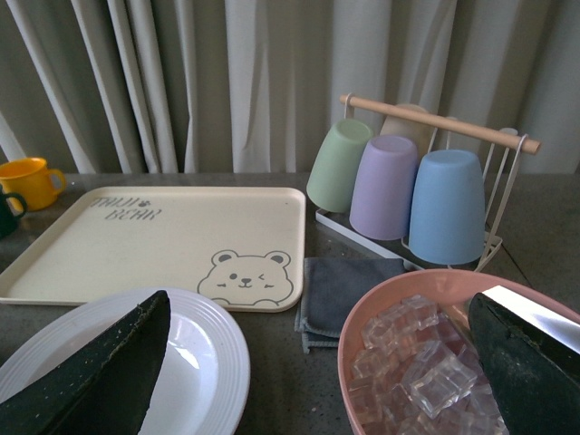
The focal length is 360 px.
> Looking at this photo, what's the depth of the plate seen at x=200, y=393?
[a] 15.7cm
[b] 4.0cm
[c] 31.3cm
[d] 7.9cm
[c] 31.3cm
> From the wrist camera, does the grey cloth seen at x=335, y=281 show up left or right of the gripper?
[a] right
[b] left
[a] right
> Is the target, the plate seen at x=200, y=393, left or right of where the fingers are?
[a] right
[b] left
[b] left
> If the hand keeps moving straight where it points, how far until the fingertips are level with the grey cloth seen at x=335, y=281?
[a] 25.2cm
[b] 11.9cm
[a] 25.2cm
> Before grasping the cream rectangular bear-printed tray seen at x=224, y=244, does the gripper need to go left?
[a] Yes
[b] No
[a] Yes
